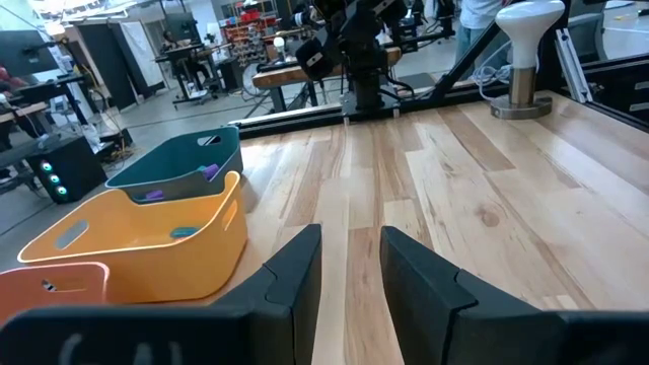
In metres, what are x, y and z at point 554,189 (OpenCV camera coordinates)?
(0.260, 0.004, 0.372)

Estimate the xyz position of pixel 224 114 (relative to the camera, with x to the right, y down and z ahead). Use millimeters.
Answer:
(-1329, -933, 4269)

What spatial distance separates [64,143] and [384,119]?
3398 millimetres

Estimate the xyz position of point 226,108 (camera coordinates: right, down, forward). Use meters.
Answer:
(-1.378, -1.057, 4.516)

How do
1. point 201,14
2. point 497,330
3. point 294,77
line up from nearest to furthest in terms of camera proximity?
point 497,330 → point 294,77 → point 201,14

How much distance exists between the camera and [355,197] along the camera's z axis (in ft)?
1.457

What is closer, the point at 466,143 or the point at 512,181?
the point at 512,181

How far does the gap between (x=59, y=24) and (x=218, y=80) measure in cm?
196.1

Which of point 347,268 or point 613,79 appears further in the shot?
point 613,79

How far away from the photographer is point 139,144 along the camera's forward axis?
3.946 meters

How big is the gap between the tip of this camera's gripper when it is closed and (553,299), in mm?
226

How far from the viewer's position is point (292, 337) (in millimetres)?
55

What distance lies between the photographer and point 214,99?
508.1 cm

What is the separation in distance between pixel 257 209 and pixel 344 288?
0.209 meters

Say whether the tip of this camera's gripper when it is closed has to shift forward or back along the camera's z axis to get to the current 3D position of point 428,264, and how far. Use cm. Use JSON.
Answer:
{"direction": "back", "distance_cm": 3.2}

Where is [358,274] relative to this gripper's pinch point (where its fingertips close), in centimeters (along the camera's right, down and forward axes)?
(2.0, 6.6, 20.6)

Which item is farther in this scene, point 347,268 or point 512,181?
point 512,181

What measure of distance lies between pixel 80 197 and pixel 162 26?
275.9 cm

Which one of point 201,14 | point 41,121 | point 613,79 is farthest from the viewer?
point 201,14

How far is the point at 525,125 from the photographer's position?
53.5 cm

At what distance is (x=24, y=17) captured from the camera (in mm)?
3619

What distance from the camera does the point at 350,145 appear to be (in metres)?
0.615

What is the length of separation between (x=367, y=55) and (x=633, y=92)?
1.753ft

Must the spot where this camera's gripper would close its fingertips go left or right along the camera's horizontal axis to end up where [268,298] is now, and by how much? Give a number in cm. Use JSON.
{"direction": "left", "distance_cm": 2.1}

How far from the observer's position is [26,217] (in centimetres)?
288.9

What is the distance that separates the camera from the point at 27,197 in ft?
11.068

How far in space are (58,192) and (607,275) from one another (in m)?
3.774
